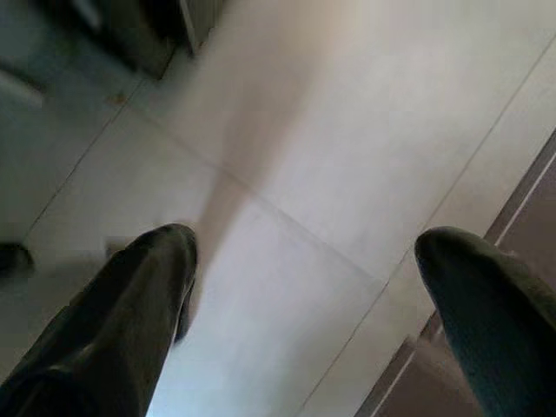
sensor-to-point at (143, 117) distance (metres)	0.60
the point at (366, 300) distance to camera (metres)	0.64
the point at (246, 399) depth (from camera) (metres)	0.64
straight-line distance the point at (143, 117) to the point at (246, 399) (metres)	0.53
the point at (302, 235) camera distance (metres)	0.63
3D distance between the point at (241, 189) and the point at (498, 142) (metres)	0.48
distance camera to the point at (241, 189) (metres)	0.62
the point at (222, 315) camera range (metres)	0.63
